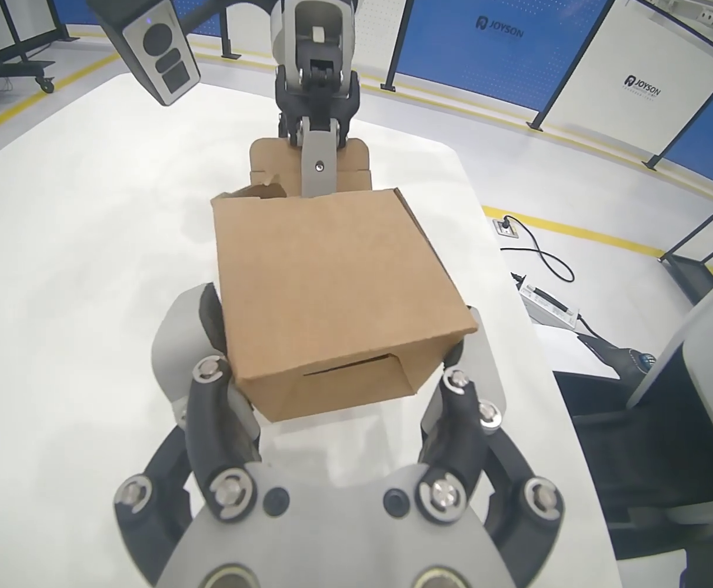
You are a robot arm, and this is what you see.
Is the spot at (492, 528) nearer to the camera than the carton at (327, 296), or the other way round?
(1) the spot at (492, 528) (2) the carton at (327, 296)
1
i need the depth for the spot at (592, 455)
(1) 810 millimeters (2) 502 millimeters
2
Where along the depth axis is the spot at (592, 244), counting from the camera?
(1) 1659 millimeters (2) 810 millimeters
1
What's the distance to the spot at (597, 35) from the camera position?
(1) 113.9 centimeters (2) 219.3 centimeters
2
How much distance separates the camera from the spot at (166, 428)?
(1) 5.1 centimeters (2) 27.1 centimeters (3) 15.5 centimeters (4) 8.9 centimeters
3
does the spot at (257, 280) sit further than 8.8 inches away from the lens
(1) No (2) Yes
1
